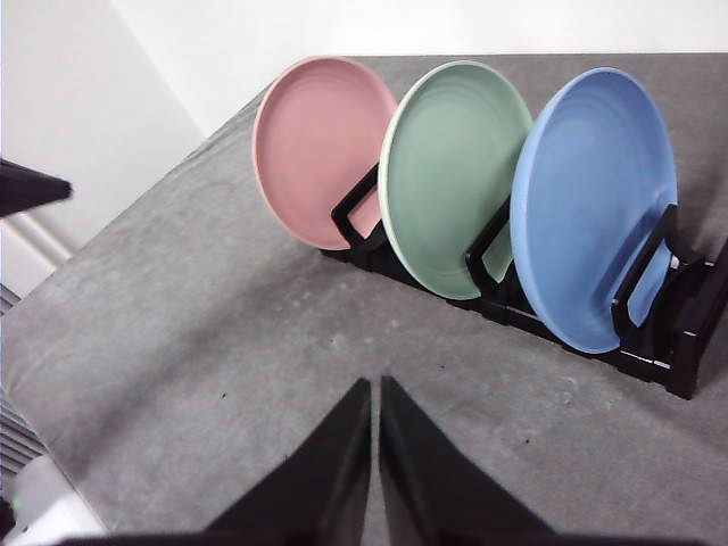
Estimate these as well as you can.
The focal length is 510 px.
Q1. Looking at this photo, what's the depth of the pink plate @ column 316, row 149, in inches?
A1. approx. 21.8 in

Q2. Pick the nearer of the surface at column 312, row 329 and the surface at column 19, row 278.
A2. the surface at column 312, row 329

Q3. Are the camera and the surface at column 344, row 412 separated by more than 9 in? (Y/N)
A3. N

